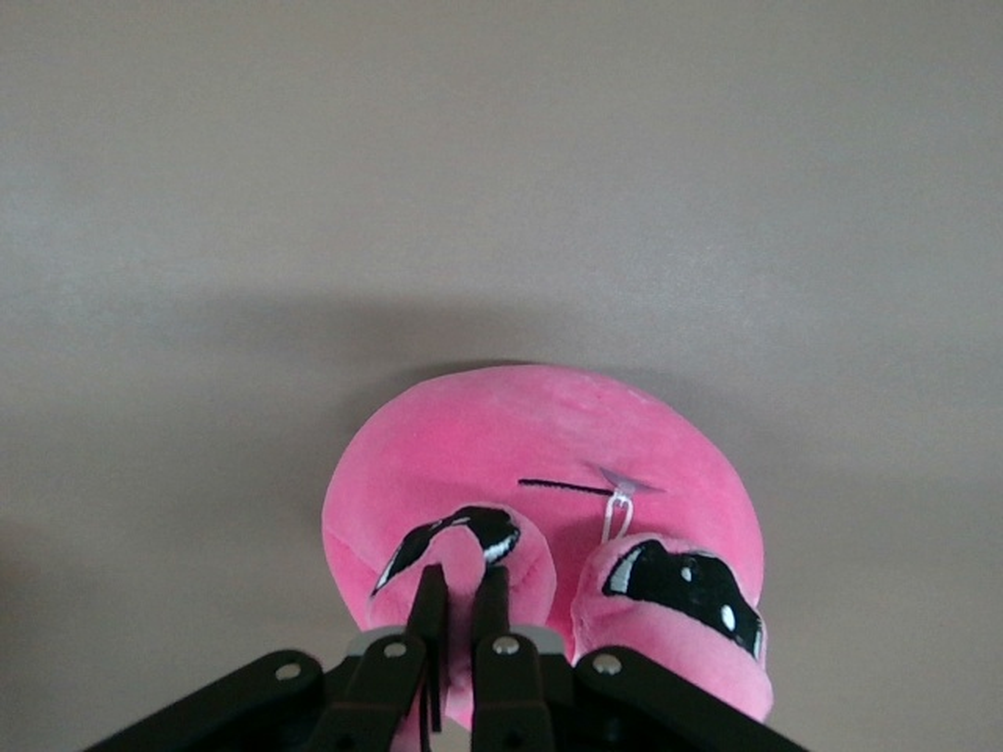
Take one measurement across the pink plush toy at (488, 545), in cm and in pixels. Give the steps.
Real size ≈ 18.1 cm
Edges: (327, 549), (761, 540)
Size in the image = √((761 - 327)² + (549 - 540)²) = 434 px
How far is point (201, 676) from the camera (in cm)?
34.8
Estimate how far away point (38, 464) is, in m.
0.337
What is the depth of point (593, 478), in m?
0.230
